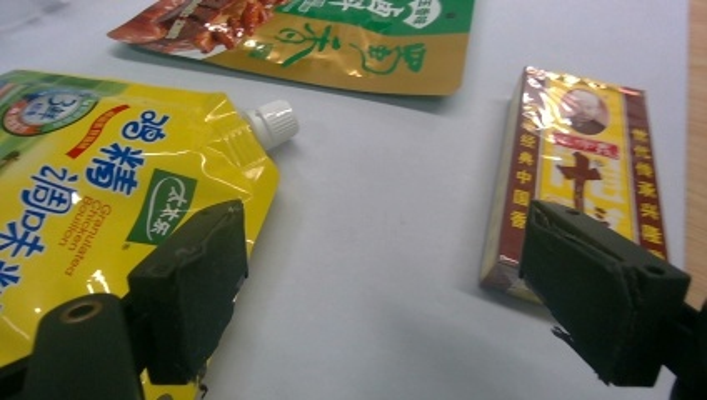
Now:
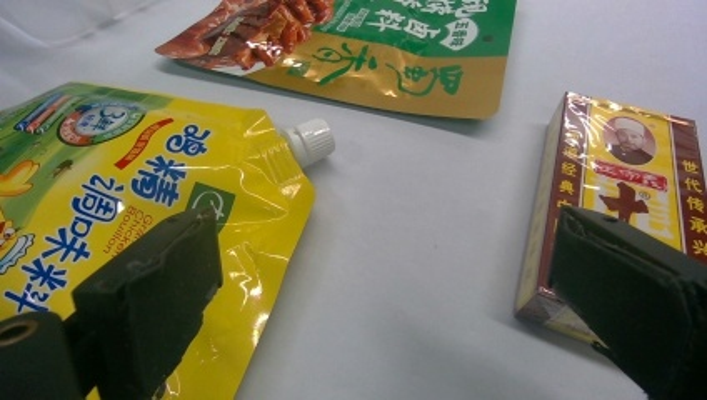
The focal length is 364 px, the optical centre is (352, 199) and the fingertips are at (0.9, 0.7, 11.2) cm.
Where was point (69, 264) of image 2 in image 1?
[21, 259]
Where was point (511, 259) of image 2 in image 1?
[475, 231]
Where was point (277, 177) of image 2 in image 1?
[240, 160]
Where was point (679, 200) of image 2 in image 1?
[629, 167]
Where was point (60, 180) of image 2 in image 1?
[7, 172]
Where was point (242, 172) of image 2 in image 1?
[204, 157]
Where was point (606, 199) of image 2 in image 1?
[562, 168]
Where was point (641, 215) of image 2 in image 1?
[594, 182]
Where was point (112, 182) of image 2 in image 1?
[65, 172]
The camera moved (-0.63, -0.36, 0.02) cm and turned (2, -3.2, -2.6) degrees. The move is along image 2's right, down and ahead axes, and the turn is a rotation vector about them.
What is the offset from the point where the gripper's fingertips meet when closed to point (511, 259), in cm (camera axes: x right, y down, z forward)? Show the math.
In image 1: (475, 231)
Lens distortion: small
Corrected for the turn = (475, 231) rotated by (-2, 3.2, 2.6) degrees = (497, 251)
Shift in x = 497 - 511 = -14 px
Pixels from centre = 497 - 352 = 145 px
Depth = (focal length * move right - pixels from centre * move ahead) / shift = (364 * (-0.63) - 145 * 0.02) / (-14) = (-229.32 - 2.9) / (-14) = -232.22 / (-14) = 16.6 cm
Right of the camera = (x - centre x) * depth / focal length = (511 - 352) * 16.6 / 364 = 7.3 cm
Down from the camera = (y - centre y) * depth / focal length = (259 - 199) * 16.6 / 364 = 2.7 cm
Offset = (right, down, depth) - fingertips = (7.3, 2.7, 16.6) - (0.9, 0.7, 11.2) = (6.4, 2.0, 5.4) cm
Between the fingers? no
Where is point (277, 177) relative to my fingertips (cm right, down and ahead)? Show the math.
In image 1: (240, 160)
Lens distortion: small
Corrected for the turn = (240, 160) rotated by (-2, 3.2, 2.6) degrees = (264, 169)
Shift in x = 264 - 277 = -13 px
Pixels from centre = 264 - 352 = -88 px
Depth = (focal length * move right - pixels from centre * move ahead) / shift = (364 * (-0.63) - (-88) * 0.02) / (-13) = (-229.32 - (-1.76)) / (-13) = -227.56 / (-13) = 17.5 cm
Right of the camera = (x - centre x) * depth / focal length = (277 - 352) * 17.5 / 364 = -3.6 cm
Down from the camera = (y - centre y) * depth / focal length = (177 - 199) * 17.5 / 364 = -1.1 cm
Offset = (right, down, depth) - fingertips = (-3.6, -1.1, 17.5) - (0.9, 0.7, 11.2) = (-4.5, -1.8, 6.3) cm
Between the fingers? no
